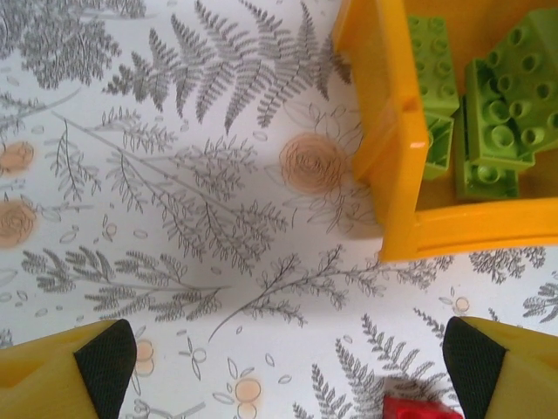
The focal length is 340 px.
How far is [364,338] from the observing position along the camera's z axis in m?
0.182

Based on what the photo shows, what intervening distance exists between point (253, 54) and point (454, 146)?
0.141 m

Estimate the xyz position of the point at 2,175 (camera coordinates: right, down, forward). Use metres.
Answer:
(-0.162, -0.020, 0.194)

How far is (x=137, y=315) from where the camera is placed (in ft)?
0.587

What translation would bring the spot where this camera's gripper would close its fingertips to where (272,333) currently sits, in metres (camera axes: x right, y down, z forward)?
(-0.007, 0.031, 0.087)

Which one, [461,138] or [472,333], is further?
[461,138]

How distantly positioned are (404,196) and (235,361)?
118 millimetres

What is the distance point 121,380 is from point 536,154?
23.6 cm

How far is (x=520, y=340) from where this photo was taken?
7.3 cm

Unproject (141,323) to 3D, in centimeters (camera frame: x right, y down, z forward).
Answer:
(-7.4, 6.0, 17.8)

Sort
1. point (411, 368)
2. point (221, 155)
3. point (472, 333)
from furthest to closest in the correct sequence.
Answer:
point (221, 155), point (411, 368), point (472, 333)

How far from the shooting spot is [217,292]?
0.184 meters

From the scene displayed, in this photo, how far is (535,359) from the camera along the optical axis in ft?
0.218

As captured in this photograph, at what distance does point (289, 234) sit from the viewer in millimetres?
194

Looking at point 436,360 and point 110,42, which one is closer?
point 436,360

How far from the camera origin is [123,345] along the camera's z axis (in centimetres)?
8.9

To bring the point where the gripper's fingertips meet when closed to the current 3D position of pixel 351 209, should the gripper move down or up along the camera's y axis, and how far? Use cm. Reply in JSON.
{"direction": "up", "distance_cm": 3.5}

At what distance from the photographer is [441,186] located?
0.203m

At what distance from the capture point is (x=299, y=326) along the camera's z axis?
182mm

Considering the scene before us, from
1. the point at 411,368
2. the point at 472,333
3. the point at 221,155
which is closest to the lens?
the point at 472,333

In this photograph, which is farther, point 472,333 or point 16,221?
point 16,221

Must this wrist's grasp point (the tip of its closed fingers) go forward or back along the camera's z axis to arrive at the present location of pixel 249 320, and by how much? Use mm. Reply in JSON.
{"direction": "forward", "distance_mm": 88}

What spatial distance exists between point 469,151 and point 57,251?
0.777 feet

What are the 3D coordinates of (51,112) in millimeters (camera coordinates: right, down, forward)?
(-141, -60, 206)

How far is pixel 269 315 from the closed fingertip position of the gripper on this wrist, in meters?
0.092

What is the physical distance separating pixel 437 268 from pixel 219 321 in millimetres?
126

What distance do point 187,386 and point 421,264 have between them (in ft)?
0.467
